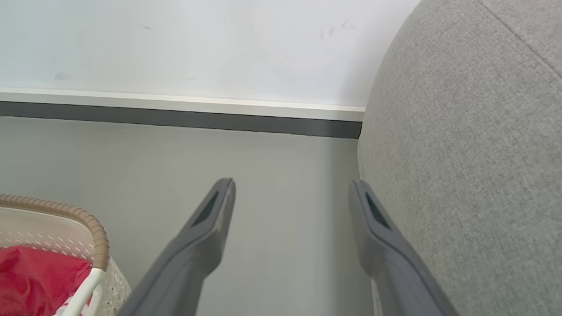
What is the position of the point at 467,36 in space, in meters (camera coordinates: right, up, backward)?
(0.119, 0.078, -0.179)

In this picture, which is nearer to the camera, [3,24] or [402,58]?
[402,58]

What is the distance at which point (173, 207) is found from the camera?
443 mm

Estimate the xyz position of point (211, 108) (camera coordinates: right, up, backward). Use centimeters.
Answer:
(-12.7, 9.0, -53.9)

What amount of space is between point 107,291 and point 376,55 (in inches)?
18.05

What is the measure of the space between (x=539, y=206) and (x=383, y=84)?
19.6cm

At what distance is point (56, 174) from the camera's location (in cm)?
47.6

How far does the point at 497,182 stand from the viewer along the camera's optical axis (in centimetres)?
12.2

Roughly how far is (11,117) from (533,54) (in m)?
0.781

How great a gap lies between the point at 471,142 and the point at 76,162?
1.859 ft

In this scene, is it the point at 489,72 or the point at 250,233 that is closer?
the point at 489,72

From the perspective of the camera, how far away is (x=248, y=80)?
50.5cm

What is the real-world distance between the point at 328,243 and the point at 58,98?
0.555m

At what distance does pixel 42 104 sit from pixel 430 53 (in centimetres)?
67.9

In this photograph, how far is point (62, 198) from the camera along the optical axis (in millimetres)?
445

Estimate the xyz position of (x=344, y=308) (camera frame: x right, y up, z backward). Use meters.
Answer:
(0.079, -0.189, -0.350)

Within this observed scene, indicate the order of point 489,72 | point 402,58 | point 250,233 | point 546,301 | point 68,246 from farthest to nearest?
point 250,233, point 68,246, point 402,58, point 489,72, point 546,301

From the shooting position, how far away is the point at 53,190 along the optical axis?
1.493ft

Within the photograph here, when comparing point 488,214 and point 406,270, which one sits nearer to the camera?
point 406,270

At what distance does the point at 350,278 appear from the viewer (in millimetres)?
375

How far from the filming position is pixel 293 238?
41.5 cm

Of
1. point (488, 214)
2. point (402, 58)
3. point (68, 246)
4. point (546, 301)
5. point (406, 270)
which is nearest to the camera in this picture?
point (406, 270)

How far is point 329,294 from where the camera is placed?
36.2 centimetres
